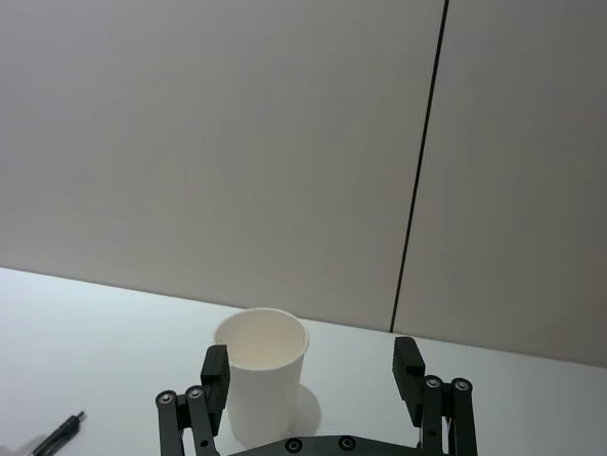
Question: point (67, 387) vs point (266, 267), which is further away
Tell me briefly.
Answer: point (266, 267)

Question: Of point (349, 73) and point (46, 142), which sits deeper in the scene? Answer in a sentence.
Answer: The farther one is point (46, 142).

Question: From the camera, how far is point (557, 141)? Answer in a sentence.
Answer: It's about 40.7 centimeters away.

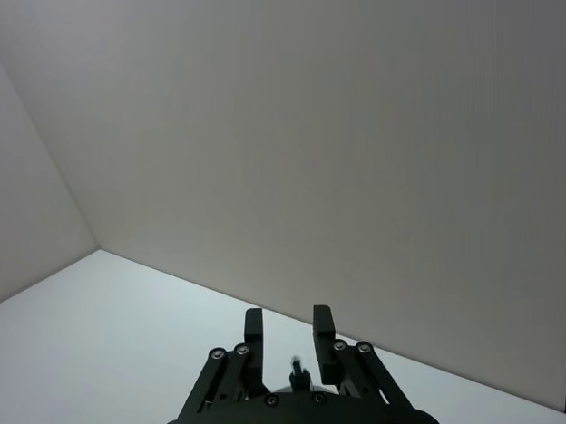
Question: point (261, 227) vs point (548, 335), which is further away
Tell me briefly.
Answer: point (261, 227)

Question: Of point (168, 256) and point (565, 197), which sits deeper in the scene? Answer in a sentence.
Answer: The farther one is point (168, 256).

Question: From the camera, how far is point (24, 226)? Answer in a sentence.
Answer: It's about 76.4 centimeters away.

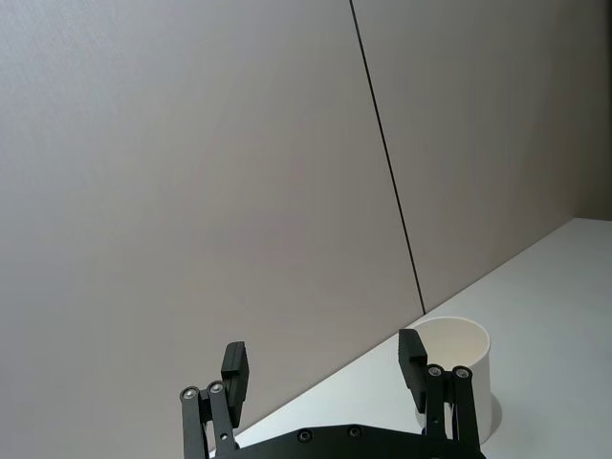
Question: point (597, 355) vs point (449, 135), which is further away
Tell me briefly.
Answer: point (449, 135)

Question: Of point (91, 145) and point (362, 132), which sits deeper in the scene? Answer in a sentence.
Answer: The farther one is point (362, 132).

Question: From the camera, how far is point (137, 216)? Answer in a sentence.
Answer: It's about 40.1 centimeters away.

